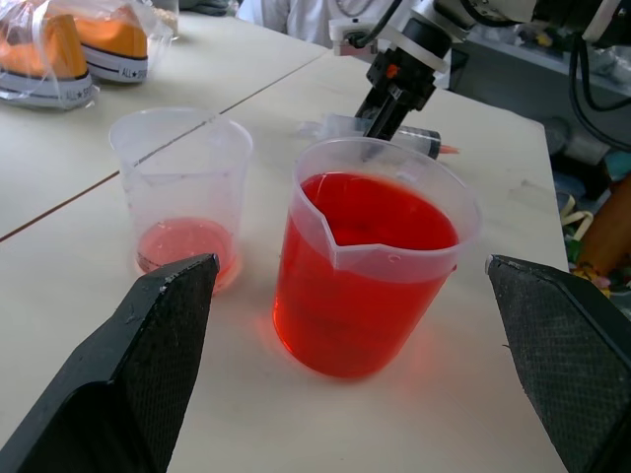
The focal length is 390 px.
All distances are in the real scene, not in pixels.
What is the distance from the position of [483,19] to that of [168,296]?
1.077 ft

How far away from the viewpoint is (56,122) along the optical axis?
0.34m

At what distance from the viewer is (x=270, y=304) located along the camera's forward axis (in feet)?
0.77

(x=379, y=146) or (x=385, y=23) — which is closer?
(x=379, y=146)

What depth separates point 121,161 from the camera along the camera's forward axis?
0.611 feet

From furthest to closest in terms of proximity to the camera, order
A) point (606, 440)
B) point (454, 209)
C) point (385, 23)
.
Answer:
point (385, 23) > point (454, 209) > point (606, 440)

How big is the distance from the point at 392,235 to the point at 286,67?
1.451 feet

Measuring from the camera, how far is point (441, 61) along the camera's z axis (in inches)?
12.82

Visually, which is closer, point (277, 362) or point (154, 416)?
point (154, 416)

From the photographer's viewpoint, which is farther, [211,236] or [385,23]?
[385,23]

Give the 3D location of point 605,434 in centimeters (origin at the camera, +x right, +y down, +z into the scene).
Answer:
(4.6, 3.1, 6.1)

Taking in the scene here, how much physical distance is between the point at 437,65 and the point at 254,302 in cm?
24.8

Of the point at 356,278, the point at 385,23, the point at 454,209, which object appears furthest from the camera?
the point at 385,23

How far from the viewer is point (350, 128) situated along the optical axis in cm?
38.1

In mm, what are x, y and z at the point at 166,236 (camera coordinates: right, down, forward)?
(-81, -2, 211)

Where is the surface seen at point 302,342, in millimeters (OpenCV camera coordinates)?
(-7, 52, 198)

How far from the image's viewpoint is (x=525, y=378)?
84 mm

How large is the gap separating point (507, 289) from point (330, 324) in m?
0.10

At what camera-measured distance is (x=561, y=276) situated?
0.243 ft

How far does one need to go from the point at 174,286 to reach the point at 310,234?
87 millimetres

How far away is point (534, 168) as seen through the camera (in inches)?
18.87

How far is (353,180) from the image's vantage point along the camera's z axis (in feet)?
0.70

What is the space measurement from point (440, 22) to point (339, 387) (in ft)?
0.96
